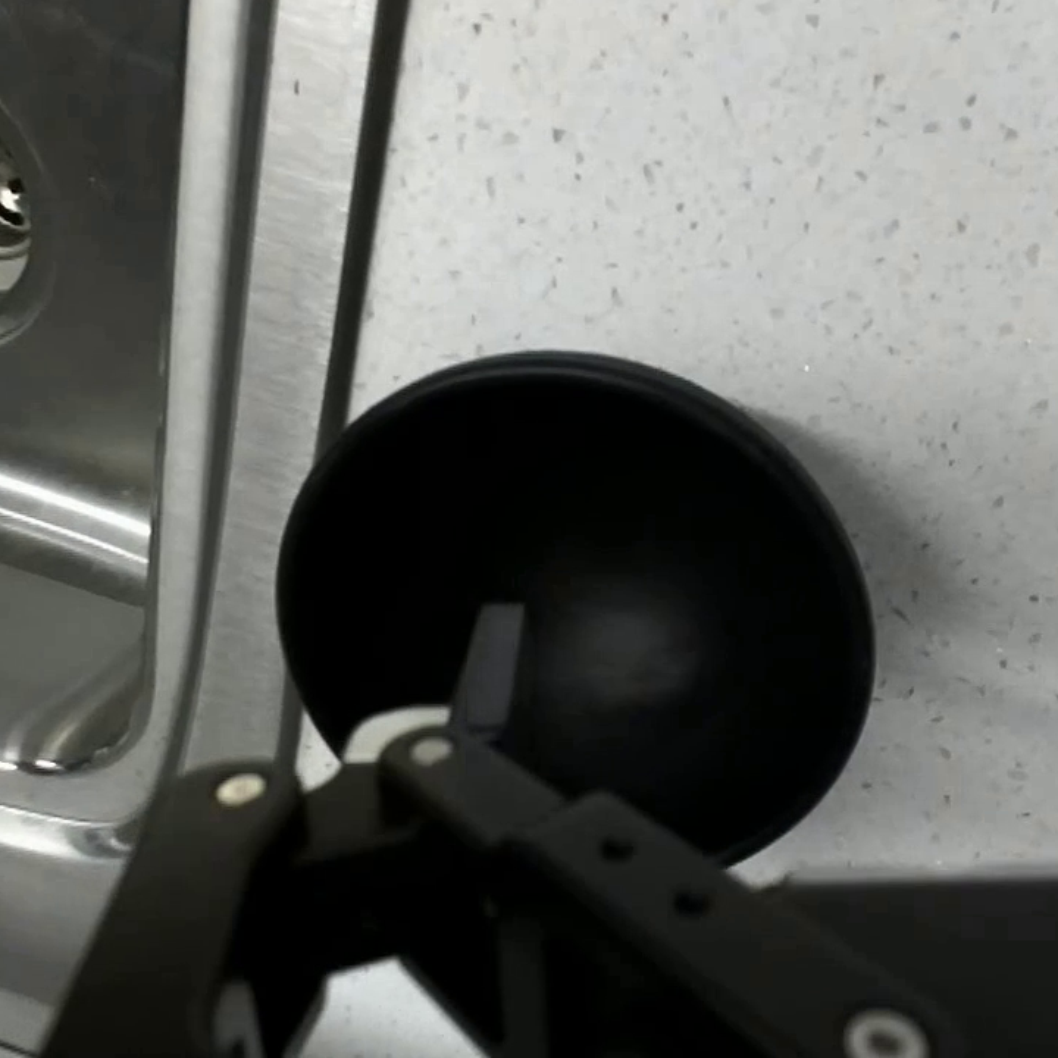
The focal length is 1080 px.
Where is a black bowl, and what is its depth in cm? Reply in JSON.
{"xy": [616, 531], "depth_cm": 25.3}
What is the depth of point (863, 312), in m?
0.249
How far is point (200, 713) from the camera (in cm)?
31.4
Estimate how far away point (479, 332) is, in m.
0.265
